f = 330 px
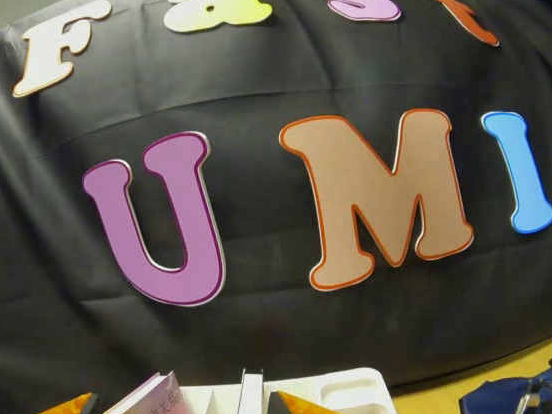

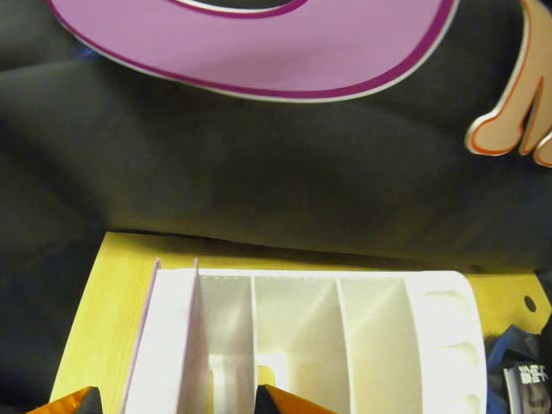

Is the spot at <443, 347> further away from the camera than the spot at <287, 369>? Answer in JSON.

{"value": false}

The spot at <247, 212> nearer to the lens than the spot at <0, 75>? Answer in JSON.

{"value": false}

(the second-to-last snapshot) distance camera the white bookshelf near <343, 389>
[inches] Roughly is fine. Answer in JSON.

{"value_in": 16}

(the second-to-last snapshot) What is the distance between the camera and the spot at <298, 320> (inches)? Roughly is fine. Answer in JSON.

{"value_in": 21}

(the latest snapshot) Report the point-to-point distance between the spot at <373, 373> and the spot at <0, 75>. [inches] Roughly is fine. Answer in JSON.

{"value_in": 20}

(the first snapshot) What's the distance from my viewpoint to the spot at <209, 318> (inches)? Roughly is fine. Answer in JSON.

{"value_in": 21}

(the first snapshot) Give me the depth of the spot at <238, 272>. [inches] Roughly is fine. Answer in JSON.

{"value_in": 21}

